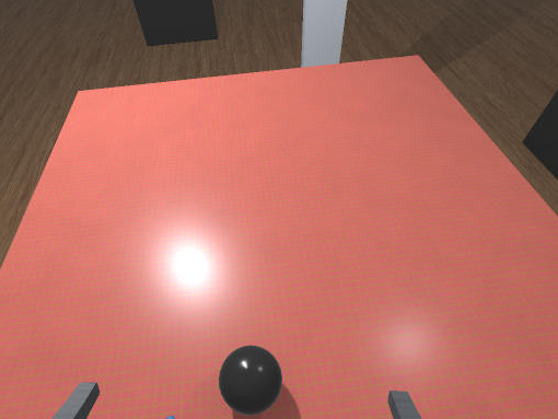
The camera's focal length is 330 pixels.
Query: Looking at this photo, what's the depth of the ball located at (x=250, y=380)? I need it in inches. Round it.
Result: 12 in.
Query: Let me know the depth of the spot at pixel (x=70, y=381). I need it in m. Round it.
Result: 0.37 m.
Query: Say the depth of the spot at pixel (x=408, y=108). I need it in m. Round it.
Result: 0.72 m.
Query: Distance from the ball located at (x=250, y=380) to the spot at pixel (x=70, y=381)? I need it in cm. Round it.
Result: 23 cm.
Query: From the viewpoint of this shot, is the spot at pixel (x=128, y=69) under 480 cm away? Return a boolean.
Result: True
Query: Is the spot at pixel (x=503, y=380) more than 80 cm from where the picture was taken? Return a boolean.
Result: False
